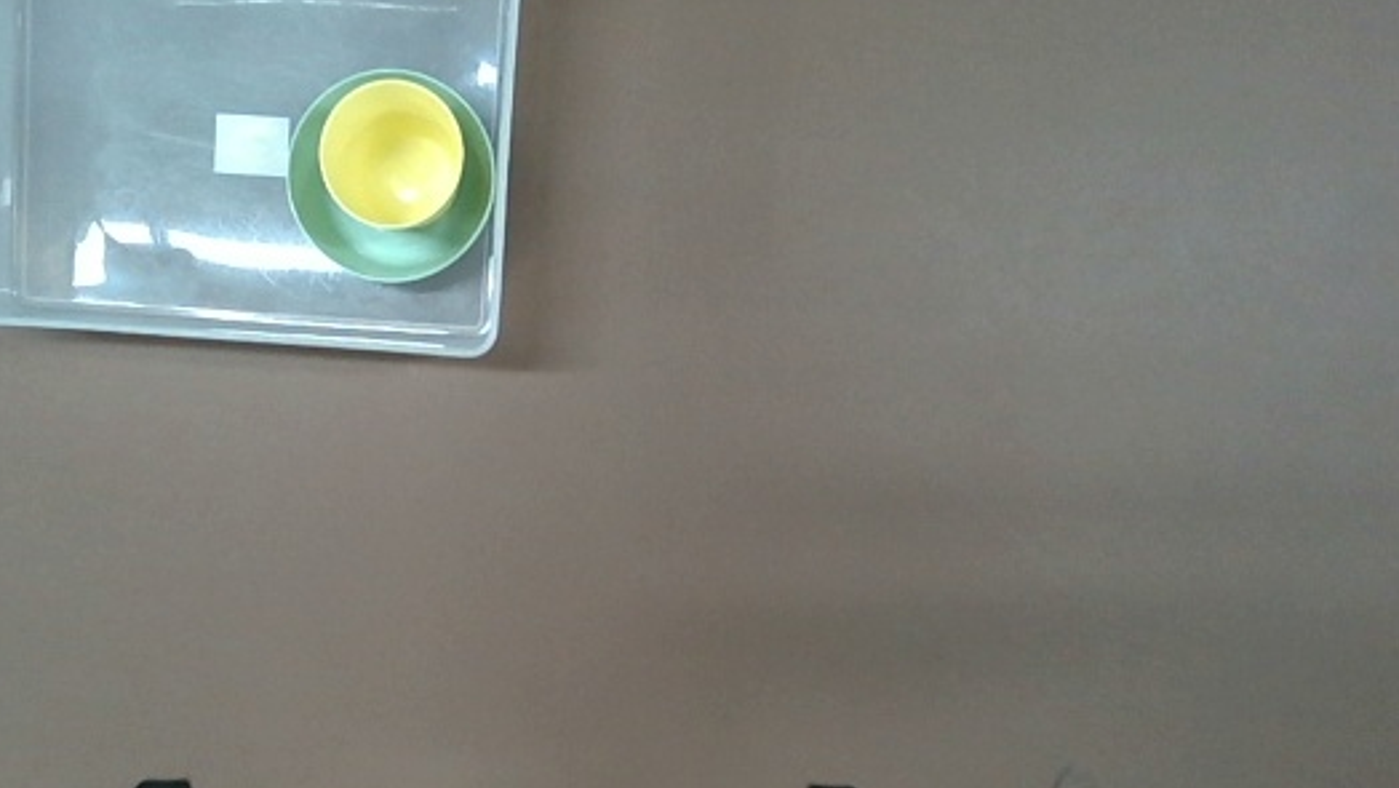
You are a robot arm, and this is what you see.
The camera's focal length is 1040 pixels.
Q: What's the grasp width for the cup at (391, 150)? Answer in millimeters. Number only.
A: 76
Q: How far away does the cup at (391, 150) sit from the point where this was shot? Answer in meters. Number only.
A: 0.562
